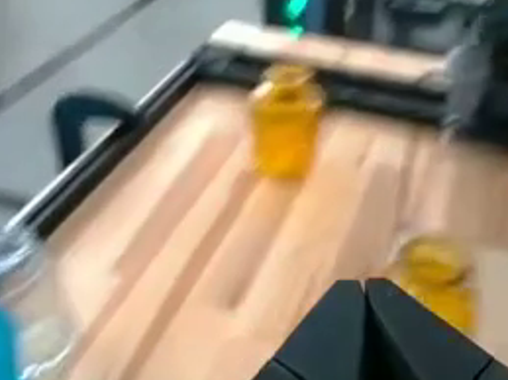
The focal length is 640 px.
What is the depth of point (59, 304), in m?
0.446
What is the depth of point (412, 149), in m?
0.691
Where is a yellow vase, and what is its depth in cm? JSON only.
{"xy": [287, 98], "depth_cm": 60.9}
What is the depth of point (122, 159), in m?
0.646
